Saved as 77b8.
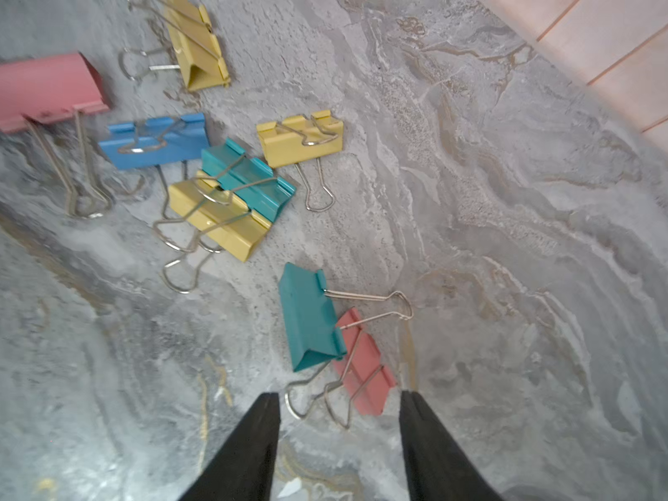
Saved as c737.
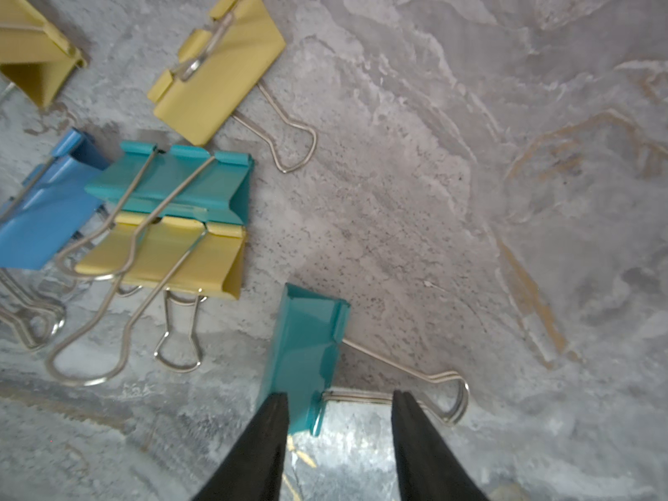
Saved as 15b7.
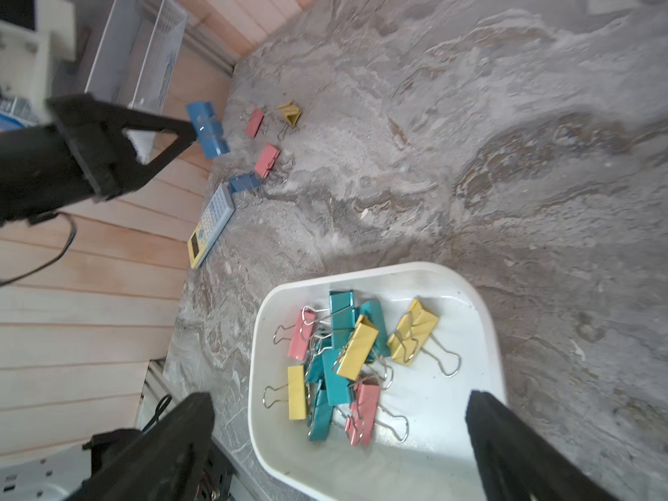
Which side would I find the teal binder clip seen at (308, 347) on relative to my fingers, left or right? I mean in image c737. left
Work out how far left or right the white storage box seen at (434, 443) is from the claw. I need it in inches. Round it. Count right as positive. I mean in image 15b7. +3
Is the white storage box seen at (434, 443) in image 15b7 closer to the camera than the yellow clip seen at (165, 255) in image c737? No.
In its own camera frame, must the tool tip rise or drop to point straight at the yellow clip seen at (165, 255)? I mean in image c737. up
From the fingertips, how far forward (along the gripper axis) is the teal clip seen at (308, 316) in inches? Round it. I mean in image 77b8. 2
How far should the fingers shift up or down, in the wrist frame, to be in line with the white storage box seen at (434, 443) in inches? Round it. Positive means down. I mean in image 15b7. +6
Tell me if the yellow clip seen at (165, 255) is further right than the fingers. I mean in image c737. No.
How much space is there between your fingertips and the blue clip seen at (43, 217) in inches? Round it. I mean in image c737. 5
